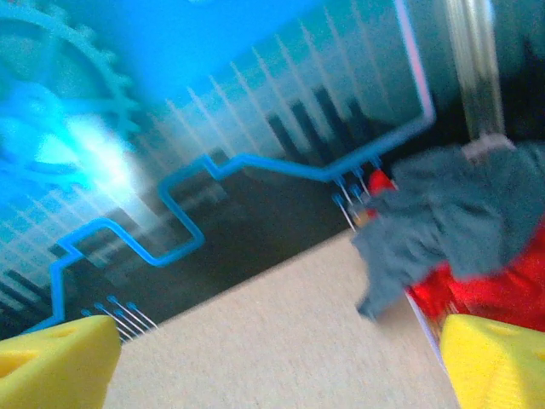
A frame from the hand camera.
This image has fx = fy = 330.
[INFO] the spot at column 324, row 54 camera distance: 49 centimetres
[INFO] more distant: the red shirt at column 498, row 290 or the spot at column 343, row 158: the spot at column 343, row 158
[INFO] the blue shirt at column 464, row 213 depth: 37 centimetres
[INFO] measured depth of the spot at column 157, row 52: 46 centimetres
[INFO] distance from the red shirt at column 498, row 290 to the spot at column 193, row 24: 50 centimetres
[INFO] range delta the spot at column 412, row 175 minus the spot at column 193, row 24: 12 centimetres
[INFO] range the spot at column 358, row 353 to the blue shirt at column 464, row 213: 26 centimetres
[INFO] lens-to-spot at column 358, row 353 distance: 50 centimetres
